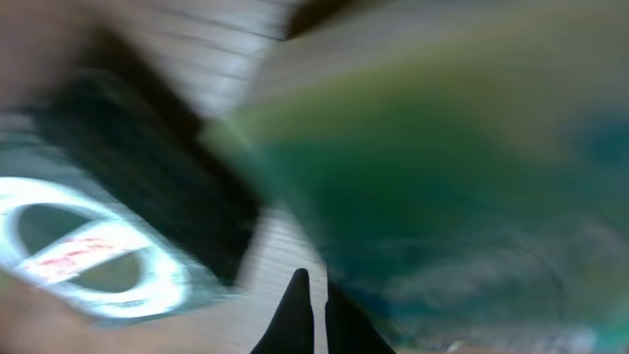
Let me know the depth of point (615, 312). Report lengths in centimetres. roughly 8.5 cm
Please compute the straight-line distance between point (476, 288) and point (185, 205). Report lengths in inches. roughly 3.0 in
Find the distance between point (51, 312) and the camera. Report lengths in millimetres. roughly 181 mm
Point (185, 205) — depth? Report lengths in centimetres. roughly 7.7 cm
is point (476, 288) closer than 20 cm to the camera yes
